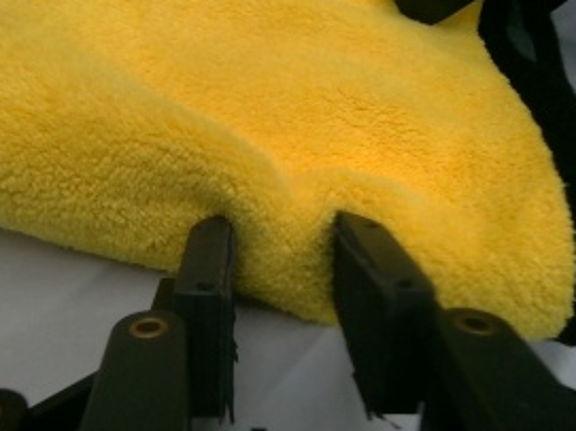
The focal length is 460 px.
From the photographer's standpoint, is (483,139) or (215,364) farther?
(483,139)

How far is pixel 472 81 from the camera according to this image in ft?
0.423

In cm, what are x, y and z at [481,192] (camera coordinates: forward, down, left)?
(10.4, -0.5, -4.1)

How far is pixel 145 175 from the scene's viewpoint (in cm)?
8.4

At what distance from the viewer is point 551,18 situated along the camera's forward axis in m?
0.199

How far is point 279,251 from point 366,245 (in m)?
0.017

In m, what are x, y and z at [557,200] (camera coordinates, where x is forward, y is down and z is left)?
(0.104, -0.003, -0.057)

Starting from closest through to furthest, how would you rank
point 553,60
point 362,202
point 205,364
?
point 205,364, point 362,202, point 553,60

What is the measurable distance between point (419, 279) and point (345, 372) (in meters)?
0.045

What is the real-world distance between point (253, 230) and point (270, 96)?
0.114 ft

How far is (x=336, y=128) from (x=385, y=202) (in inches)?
0.87

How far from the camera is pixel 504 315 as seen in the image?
9.4 centimetres

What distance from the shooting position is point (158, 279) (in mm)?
102

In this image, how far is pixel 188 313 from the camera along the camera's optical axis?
0.068 metres

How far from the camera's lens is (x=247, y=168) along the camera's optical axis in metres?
0.088

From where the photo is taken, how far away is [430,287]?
72 mm

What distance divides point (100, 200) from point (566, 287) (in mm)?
90

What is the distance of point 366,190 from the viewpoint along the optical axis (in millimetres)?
95

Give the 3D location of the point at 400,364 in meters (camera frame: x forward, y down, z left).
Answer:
(0.073, 0.023, -0.017)

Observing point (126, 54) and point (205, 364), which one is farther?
point (126, 54)

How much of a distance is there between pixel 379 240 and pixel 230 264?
27 mm

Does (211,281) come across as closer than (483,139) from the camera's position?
Yes

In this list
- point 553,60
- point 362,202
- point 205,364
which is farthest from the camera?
point 553,60
